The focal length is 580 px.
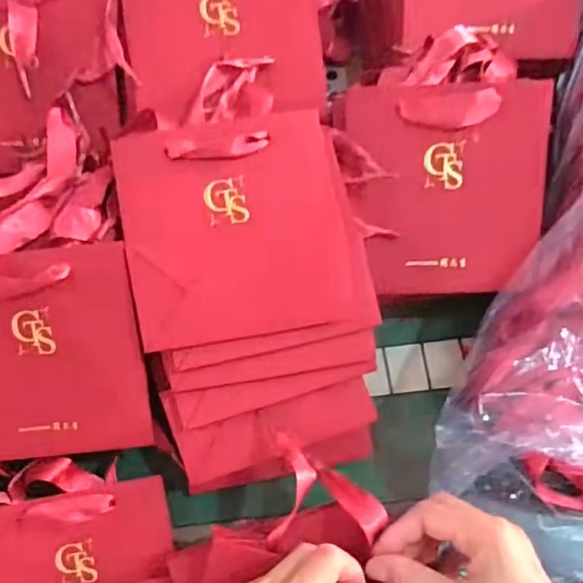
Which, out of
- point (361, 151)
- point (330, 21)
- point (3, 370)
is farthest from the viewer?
point (330, 21)

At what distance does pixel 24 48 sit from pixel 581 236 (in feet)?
1.365

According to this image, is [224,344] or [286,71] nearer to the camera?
[224,344]

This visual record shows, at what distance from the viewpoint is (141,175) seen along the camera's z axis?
0.394 meters

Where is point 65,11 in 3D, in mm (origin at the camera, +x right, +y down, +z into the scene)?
(-171, -199, 472)

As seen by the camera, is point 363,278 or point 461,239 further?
point 461,239

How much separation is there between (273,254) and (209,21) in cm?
18.9

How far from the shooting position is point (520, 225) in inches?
17.48

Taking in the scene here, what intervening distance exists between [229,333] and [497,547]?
0.692 feet

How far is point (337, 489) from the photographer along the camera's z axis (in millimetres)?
359

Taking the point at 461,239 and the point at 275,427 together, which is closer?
the point at 275,427

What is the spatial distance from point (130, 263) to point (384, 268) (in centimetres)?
18.3

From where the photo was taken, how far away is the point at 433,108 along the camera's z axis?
442mm

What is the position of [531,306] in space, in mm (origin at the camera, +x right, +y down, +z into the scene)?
(160, 16, 410)

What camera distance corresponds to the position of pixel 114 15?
18.33 inches

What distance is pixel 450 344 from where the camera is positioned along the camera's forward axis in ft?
1.567

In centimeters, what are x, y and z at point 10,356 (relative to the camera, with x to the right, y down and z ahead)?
(-19.2, 4.6, 37.7)

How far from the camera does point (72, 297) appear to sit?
0.379 meters

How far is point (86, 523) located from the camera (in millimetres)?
377

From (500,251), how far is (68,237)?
300mm

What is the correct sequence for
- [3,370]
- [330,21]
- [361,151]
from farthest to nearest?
[330,21]
[361,151]
[3,370]

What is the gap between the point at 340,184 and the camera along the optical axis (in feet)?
1.376

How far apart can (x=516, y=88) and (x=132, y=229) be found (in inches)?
10.82
